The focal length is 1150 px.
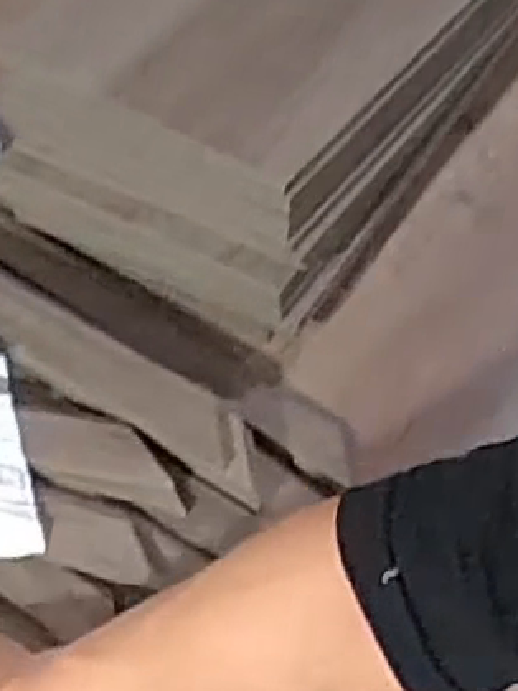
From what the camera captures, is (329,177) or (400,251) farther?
(400,251)

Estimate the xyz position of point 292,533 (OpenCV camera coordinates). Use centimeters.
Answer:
(1.3, 7.5, 45.2)

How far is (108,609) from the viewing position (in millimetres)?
678

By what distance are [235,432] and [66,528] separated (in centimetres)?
12.3

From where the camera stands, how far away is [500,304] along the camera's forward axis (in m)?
0.855

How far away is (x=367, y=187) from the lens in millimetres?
818

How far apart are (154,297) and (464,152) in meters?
0.285

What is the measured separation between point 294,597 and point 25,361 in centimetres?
38.0

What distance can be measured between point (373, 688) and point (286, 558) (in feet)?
0.204

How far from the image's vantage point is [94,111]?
76.1 centimetres

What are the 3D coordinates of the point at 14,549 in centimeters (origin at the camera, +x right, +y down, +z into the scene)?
(-14.8, 12.4, 69.0)

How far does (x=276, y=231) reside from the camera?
752 mm

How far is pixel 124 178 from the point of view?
78.5cm

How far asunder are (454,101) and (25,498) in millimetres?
441

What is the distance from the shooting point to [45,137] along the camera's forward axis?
2.663ft

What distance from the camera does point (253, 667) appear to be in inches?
17.90

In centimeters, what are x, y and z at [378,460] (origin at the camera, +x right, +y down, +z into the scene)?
(8.4, 8.1, 80.4)

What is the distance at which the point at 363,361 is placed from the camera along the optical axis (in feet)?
2.688

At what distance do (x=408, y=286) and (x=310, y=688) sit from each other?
455mm
